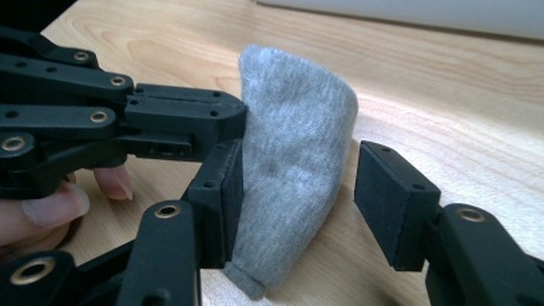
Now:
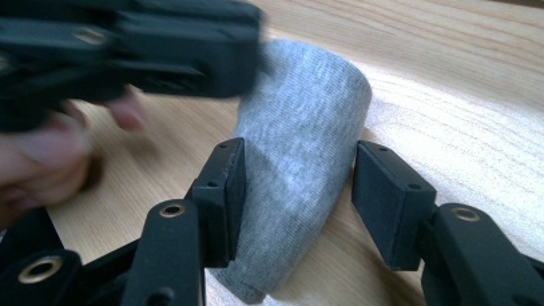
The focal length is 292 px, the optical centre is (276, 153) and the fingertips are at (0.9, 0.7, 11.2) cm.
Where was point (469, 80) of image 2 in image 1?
[428, 95]
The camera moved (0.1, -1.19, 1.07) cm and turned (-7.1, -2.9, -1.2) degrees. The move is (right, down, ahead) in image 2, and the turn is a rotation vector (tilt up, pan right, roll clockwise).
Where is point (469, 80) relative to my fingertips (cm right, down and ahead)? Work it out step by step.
Same point in image 1: (428, 95)
Lens distortion: small
Corrected for the turn = (428, 95) rotated by (7.1, 2.9, 1.2) degrees = (454, 58)
Shift in y = 58 - 80 = -22 px
Pixels from centre = 58 - 153 = -95 px
Depth = (focal length × move down - pixels from centre × move ahead) / shift = (292 × (-1.19) - (-95) × 1.07) / (-22) = (-347.48 - (-101.65)) / (-22) = -245.83 / (-22) = 11.2 cm
Right of the camera ≈ 7.6 cm
Down from the camera ≈ -2.8 cm
Offset = (right, down, depth) - fingertips = (7.6, -2.8, 11.2) - (0.9, 0.7, 11.2) = (6.7, -3.5, 0.0) cm
Between the fingers? no
